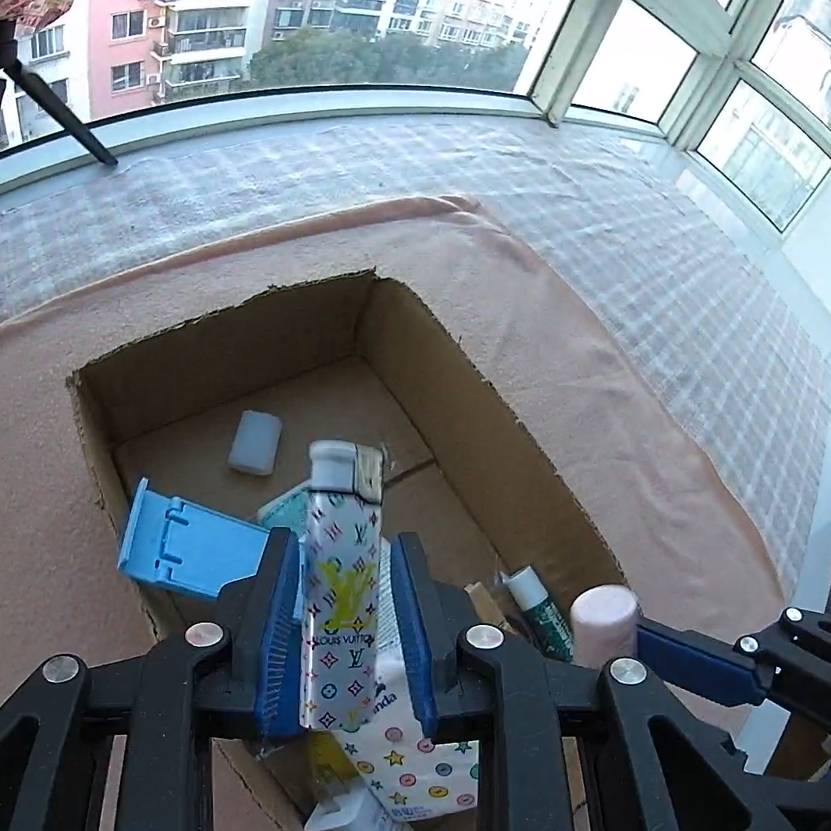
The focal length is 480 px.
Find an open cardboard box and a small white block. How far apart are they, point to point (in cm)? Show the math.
Open cardboard box: at (218, 322), depth ≈ 20.9 cm
Small white block: at (255, 443), depth ≈ 22.8 cm
Difference across the image ≈ 5.7 cm
Depth difference = 22.8 − 20.9 = 1.9 cm
Distance = √(difference across the image² + depth difference²) = √(5.7² + 1.9²) = 6.0 cm
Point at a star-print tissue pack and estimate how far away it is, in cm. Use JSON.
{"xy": [420, 751], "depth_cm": 13.6}
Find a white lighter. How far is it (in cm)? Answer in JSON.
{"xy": [342, 587], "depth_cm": 11.5}
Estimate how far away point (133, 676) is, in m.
0.073
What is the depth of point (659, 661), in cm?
11.3
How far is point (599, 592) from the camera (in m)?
0.128
